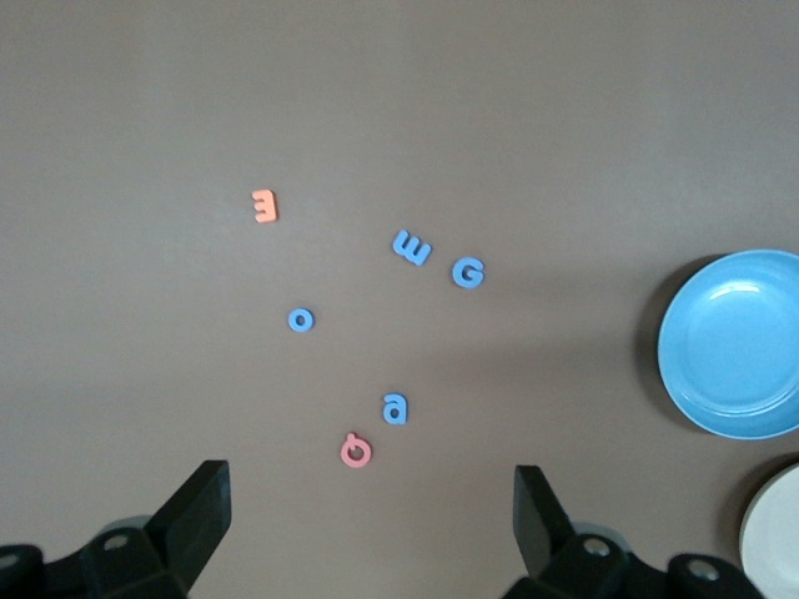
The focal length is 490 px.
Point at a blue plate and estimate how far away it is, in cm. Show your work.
Pixel: (728, 343)
Endpoints: (728, 256), (728, 436)
Size in pixels = 436 - 256 = 180 px
Real size ≈ 19.0 cm
Depth = focal length × real size / size in pixels = 490 × 19.0 / 180 = 51.7 cm
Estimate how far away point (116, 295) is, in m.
0.525
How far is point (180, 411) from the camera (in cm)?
53.8
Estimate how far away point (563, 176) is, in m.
0.503
